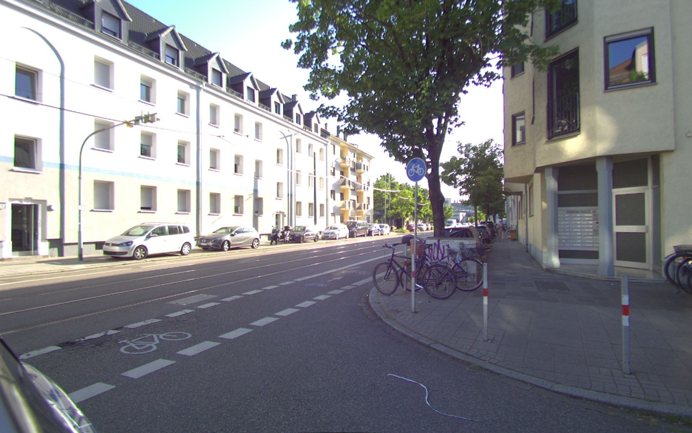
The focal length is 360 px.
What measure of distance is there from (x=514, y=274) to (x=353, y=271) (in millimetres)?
4438

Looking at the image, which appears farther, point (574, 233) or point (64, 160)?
point (64, 160)

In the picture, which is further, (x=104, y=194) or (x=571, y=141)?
(x=104, y=194)

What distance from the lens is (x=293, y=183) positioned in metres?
35.2

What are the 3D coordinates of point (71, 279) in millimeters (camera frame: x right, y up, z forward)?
(-7519, -1724, 10033)

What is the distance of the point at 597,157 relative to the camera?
10.7 meters

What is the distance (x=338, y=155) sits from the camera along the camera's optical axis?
45.6 meters

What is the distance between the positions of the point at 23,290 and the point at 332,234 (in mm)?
27759

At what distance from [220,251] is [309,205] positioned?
62.5 ft

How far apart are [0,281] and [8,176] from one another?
7.16 meters

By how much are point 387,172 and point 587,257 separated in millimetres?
60510

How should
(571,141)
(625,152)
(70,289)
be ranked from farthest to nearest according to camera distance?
(625,152)
(571,141)
(70,289)

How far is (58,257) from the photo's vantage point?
627 inches

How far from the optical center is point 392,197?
68086mm

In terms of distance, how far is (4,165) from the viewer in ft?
48.7

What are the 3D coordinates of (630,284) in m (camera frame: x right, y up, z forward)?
(5.95, -1.37, 7.38)

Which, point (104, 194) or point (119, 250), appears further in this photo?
point (104, 194)

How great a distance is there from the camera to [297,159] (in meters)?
36.0

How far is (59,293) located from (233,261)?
6.31 metres

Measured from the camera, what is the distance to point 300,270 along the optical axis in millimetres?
10980

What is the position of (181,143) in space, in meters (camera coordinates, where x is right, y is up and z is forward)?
(-10.43, 4.56, 23.57)

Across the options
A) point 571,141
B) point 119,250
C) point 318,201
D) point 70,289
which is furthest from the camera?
point 318,201

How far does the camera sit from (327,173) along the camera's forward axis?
42102mm
